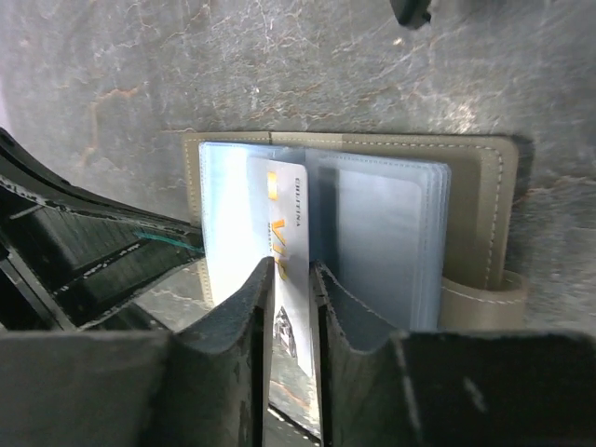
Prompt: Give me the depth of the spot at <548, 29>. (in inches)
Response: 3.8 in

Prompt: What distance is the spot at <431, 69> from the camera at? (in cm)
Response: 11.7 cm

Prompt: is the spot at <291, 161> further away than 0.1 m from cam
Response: yep

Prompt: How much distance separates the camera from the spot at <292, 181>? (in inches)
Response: 5.4 in

